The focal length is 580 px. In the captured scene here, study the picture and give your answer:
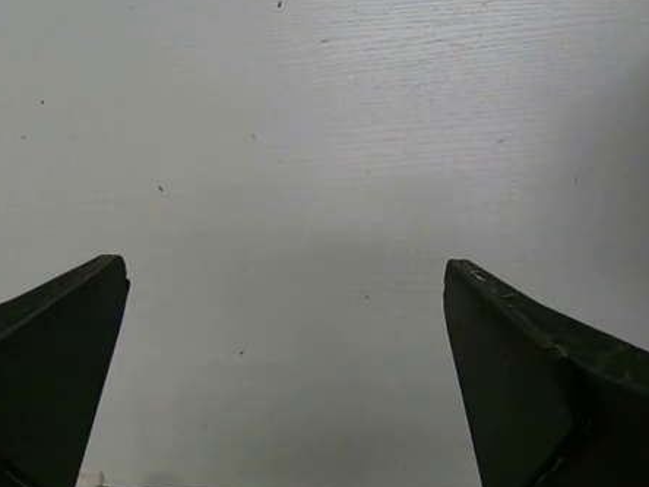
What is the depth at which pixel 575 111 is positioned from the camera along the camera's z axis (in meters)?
0.333

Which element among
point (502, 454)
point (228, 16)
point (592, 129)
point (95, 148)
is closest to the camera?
point (502, 454)

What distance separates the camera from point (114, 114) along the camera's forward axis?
0.375 metres

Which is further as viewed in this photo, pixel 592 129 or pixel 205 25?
pixel 205 25

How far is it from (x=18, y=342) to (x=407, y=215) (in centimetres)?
27.9

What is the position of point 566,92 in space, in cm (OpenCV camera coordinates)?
(14.0, -8.7, 33.2)

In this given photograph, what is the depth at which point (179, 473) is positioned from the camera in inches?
15.52

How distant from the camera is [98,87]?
0.374 m

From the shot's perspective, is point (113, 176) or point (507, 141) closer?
point (507, 141)

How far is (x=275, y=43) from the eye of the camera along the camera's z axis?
35.4cm

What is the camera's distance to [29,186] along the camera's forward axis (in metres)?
0.389

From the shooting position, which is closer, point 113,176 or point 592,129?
point 592,129

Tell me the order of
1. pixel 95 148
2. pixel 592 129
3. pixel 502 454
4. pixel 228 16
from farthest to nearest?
pixel 95 148, pixel 228 16, pixel 592 129, pixel 502 454

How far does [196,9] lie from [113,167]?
0.388 ft

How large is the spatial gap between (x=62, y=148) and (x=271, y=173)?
14.9 centimetres

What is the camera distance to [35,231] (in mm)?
392

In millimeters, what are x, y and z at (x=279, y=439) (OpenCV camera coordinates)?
(-29, 127, 381)

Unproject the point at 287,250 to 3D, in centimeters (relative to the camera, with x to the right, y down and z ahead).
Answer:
(-2.4, 0.4, 36.7)

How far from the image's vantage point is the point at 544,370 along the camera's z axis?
9.0 centimetres

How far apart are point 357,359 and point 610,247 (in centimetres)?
16.4

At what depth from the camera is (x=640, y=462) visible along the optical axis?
6.5cm

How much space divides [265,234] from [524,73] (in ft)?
0.604

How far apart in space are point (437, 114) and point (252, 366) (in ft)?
0.649
